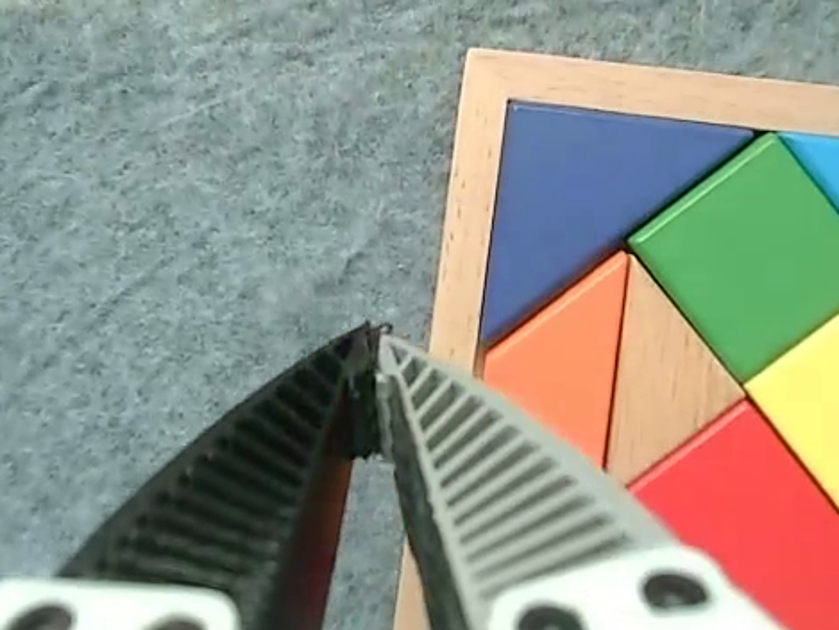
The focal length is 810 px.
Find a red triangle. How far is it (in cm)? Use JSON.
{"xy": [780, 536], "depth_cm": 15.5}
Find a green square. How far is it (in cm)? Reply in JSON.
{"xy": [754, 258], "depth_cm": 15.5}
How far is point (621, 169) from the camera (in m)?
0.158
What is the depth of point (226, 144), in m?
0.172
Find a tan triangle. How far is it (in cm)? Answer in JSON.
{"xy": [664, 382], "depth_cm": 15.7}
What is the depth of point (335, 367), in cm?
12.2
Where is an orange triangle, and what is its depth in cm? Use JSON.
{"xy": [566, 382], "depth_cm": 15.9}
